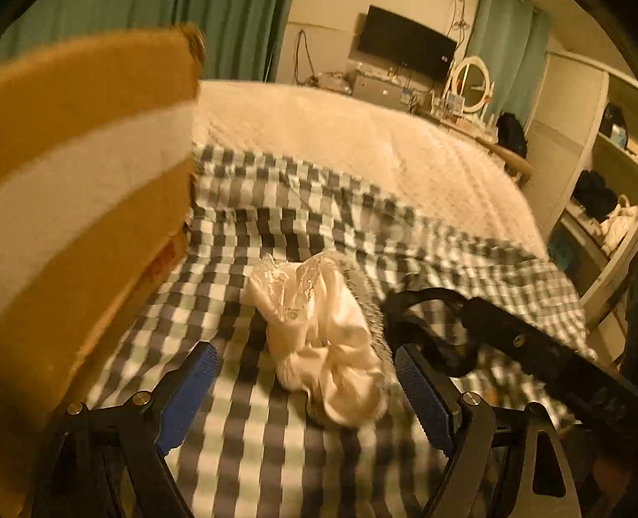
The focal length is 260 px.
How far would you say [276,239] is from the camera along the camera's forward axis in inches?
7.26

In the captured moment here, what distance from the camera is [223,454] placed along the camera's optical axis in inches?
3.40

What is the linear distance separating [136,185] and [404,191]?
0.229 meters

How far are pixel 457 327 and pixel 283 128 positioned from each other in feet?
0.862

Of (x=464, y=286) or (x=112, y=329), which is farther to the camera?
(x=464, y=286)

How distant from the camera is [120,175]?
74mm

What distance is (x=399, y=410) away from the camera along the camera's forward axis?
123 millimetres

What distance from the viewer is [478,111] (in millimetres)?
1677

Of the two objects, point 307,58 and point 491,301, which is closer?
point 491,301

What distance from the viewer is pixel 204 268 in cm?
16.2

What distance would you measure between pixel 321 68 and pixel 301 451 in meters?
2.205

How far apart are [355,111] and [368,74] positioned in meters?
1.539

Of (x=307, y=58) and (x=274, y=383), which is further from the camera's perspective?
(x=307, y=58)

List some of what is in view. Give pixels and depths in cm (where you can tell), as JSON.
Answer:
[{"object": "pale tape band", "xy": [76, 190]}, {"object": "bed", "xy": [358, 148], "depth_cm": 26.6}, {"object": "checked cloth", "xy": [248, 430], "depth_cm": 9.8}]

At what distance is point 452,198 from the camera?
0.846 feet

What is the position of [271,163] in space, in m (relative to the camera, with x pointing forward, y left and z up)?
(0.211, 0.040, 0.083)

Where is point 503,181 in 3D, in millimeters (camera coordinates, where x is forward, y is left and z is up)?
(288, -262, 114)

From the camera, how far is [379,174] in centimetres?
24.7
